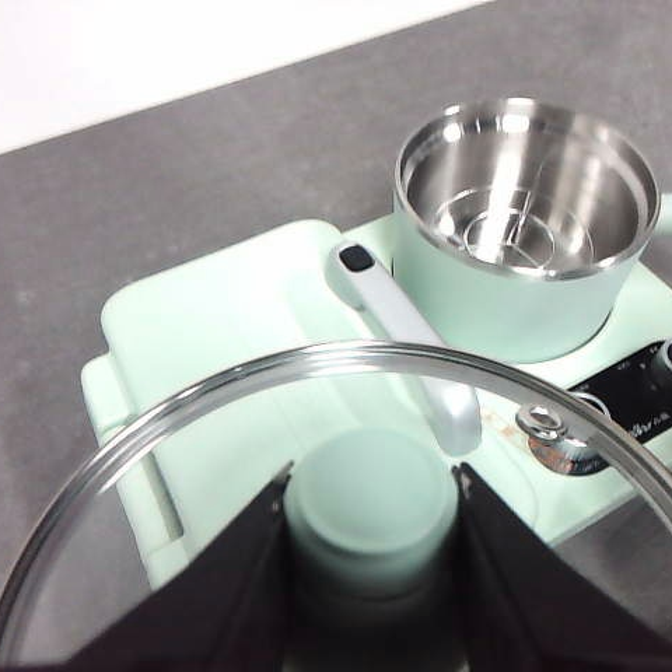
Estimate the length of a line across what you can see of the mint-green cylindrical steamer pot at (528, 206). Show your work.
Actual size: about 16.0 cm
Edges: (528, 361), (607, 125)
Size in pixels = sqrt((607 - 528)^2 + (361 - 125)^2) = 249 px
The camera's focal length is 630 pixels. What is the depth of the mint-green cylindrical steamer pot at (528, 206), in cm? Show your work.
Distance = focal length * actual size / size in pixels = 630 * 16.0 / 249 = 40.5 cm
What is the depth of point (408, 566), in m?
0.100
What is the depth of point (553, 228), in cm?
44.7
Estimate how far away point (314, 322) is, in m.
0.390
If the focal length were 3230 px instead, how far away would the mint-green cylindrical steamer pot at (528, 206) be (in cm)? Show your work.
Distance = focal length * actual size / size in pixels = 3230 * 16.0 / 249 = 207.6 cm
